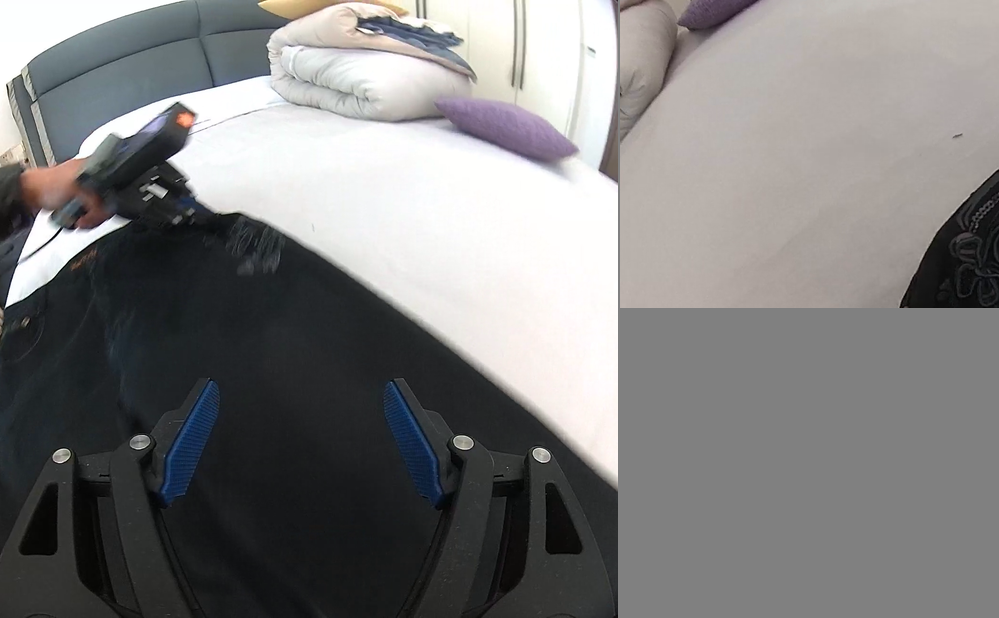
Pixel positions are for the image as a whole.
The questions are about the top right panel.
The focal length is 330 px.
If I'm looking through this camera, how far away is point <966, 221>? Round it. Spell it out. Eleven centimetres.
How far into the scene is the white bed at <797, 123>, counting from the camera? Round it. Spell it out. Thirty-four centimetres.
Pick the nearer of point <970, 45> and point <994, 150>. Point <994, 150>.
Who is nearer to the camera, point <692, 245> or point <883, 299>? Point <883, 299>.
